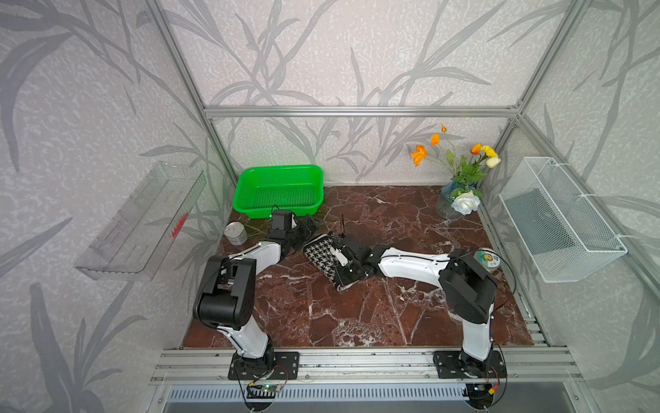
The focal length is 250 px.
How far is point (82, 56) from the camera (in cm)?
54.8
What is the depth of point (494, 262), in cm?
88.4
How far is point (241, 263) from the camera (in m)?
0.503
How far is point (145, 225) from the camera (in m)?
0.720
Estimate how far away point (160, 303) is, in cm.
77.3
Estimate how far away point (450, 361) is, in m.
0.755
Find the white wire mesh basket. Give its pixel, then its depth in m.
(554, 234), 0.874 m
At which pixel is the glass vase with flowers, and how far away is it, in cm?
(460, 196), 83.1 cm
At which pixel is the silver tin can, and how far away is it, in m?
(237, 234), 0.983 m
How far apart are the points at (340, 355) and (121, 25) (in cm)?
107.8
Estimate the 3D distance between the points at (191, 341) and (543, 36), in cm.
147.5
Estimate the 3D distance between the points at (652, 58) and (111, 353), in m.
1.437
